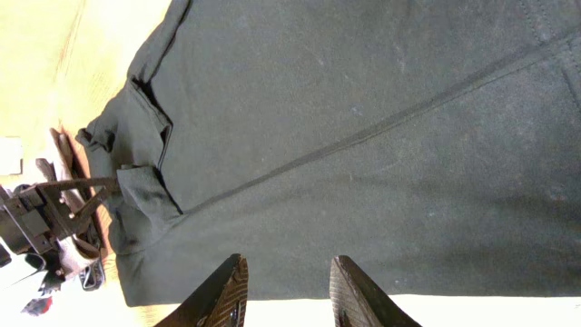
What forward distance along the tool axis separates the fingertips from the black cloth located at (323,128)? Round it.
6 in.

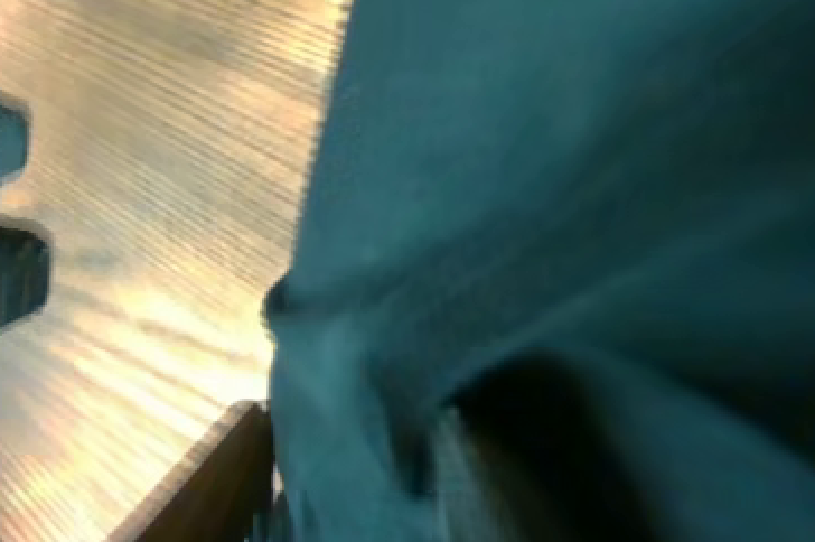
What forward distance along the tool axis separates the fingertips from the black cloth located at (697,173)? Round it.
2 in.

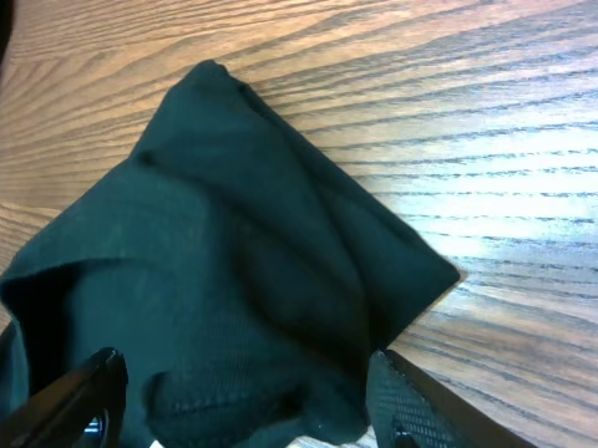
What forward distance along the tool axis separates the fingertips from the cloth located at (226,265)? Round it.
3 in.

